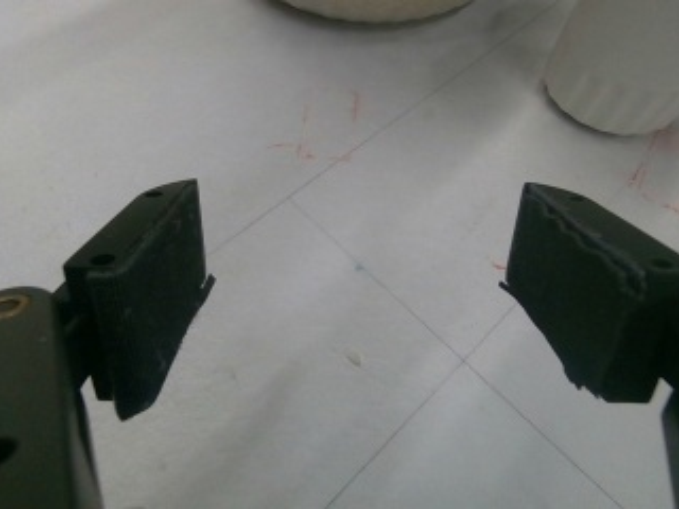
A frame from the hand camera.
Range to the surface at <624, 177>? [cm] 20.0 cm
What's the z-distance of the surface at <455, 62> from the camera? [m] 0.233 m
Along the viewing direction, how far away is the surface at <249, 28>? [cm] 24.0 cm
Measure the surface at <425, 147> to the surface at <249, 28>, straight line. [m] 0.117 m
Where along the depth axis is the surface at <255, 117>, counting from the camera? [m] 0.209 m
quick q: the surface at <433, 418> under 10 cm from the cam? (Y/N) N
